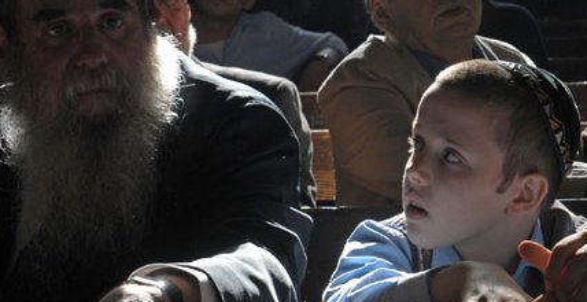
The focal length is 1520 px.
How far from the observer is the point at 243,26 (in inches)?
258

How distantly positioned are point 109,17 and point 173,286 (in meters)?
1.12

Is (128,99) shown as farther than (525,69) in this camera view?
Yes

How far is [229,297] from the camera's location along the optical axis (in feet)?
7.95

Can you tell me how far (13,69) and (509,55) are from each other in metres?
2.06

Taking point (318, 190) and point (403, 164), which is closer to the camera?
point (403, 164)

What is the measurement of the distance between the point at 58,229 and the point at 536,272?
110 cm

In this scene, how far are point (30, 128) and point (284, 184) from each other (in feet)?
1.99

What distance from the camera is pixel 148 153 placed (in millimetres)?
3225

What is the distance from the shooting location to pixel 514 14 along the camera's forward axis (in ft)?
21.9

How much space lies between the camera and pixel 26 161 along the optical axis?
131 inches

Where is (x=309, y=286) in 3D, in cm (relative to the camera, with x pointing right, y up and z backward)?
(4, -33, -373)

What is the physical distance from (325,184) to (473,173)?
3.10 meters

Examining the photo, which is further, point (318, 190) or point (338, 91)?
point (318, 190)

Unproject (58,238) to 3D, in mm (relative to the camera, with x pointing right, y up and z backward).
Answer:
(-498, -184, -3227)

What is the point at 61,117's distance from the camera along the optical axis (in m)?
3.28

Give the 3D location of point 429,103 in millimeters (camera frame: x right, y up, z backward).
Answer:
(237, 82, -2642)

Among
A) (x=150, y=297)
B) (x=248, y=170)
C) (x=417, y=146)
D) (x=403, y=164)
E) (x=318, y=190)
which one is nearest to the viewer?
(x=150, y=297)

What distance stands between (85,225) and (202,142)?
12.9 inches

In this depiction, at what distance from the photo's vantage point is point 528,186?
105 inches

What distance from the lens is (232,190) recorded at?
121 inches

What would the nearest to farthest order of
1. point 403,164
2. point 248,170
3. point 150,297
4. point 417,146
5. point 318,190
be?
point 150,297, point 417,146, point 248,170, point 403,164, point 318,190

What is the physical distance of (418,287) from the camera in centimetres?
245
